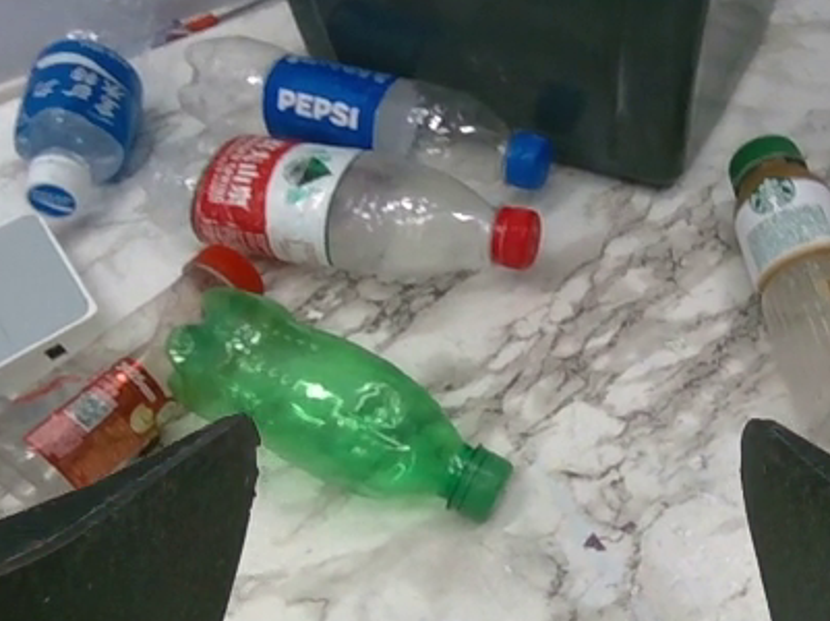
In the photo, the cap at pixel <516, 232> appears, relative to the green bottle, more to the right.
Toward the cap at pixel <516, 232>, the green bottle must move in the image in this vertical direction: up.
